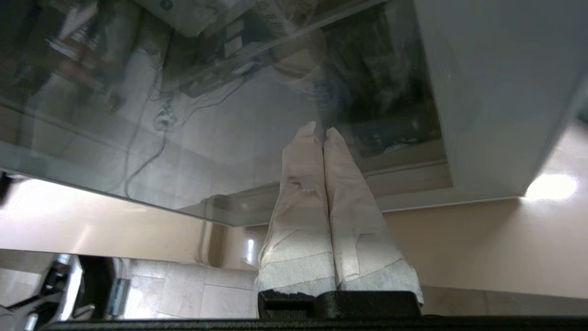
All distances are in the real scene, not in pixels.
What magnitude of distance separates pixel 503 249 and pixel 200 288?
1.634 metres

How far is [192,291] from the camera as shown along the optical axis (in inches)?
65.72

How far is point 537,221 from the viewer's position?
0.304 metres

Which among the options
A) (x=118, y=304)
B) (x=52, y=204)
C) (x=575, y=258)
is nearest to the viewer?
(x=575, y=258)

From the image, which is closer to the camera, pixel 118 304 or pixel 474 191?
pixel 474 191

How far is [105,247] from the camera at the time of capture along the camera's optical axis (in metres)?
0.655

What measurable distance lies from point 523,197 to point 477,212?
0.151ft

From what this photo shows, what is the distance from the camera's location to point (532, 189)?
0.312 m

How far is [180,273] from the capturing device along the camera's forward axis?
1.739 meters

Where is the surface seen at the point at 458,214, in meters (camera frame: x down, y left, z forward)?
(0.054, -0.188, 0.340)

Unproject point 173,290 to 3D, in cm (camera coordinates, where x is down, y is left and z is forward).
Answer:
(71.6, 70.4, 173.9)

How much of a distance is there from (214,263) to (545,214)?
17.47 inches

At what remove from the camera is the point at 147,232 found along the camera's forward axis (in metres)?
0.600

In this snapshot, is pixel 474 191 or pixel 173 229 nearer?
pixel 474 191

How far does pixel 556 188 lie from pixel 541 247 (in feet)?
0.206

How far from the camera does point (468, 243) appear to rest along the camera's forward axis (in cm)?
32.7

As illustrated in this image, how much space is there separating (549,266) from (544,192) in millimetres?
74

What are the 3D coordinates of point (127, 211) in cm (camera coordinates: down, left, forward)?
(9.8, 37.0, 65.9)

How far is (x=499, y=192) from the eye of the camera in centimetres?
30.3

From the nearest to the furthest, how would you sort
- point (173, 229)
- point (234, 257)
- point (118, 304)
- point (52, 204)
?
point (234, 257) < point (173, 229) < point (52, 204) < point (118, 304)

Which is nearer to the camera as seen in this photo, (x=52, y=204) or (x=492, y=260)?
(x=492, y=260)

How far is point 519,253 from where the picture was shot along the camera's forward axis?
11.91 inches
